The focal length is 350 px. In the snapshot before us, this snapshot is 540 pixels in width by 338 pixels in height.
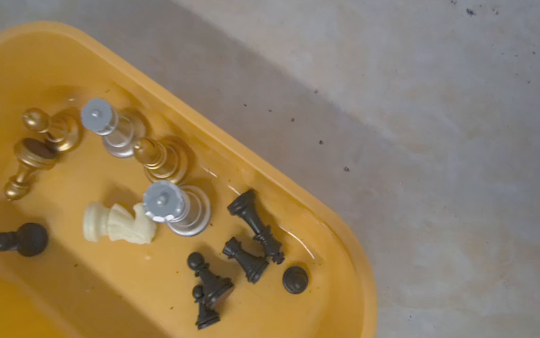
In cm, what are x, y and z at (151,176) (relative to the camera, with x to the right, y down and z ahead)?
(-7.8, 0.5, 22.4)

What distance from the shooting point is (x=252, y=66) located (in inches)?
9.76

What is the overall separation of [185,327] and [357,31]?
0.217 m

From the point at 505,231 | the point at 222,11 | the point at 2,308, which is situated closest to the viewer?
the point at 2,308

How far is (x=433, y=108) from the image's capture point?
243mm

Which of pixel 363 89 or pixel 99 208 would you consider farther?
pixel 363 89

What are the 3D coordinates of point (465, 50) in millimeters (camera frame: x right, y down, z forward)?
(129, -73, 248)

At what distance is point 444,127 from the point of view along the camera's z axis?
0.241m

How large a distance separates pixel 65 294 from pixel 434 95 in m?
0.275

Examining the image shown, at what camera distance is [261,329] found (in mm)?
222

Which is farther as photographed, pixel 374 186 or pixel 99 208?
pixel 374 186

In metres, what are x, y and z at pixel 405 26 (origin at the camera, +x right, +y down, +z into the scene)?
(0.091, -0.090, 0.250)

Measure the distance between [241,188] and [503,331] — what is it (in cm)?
17.8

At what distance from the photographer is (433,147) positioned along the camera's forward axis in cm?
23.9

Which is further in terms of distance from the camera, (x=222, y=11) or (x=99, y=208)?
(x=222, y=11)

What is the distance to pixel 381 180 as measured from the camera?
0.237m

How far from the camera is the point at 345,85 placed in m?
0.245

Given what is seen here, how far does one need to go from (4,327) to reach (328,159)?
21.8 cm

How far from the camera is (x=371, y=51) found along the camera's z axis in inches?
9.77

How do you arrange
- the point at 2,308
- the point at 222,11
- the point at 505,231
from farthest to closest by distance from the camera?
the point at 222,11 → the point at 505,231 → the point at 2,308

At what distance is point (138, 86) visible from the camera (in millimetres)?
185

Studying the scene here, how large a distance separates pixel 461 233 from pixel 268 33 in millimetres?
176

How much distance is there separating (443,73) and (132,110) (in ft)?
0.692
